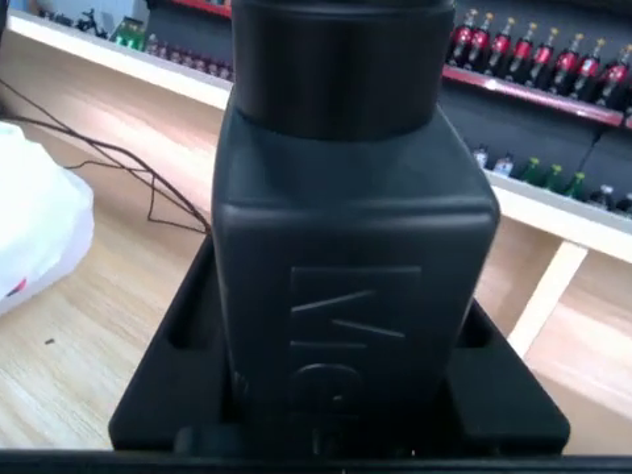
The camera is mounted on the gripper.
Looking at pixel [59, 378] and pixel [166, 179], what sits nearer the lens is pixel [59, 378].
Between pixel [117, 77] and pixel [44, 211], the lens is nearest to pixel [44, 211].
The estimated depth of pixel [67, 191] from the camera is 33.7 cm.
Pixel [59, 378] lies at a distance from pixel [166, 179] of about 39.2 cm.
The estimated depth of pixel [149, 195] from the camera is 58.7 cm.
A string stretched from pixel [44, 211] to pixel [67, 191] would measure 3.9 cm.
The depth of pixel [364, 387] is 7.3 cm.
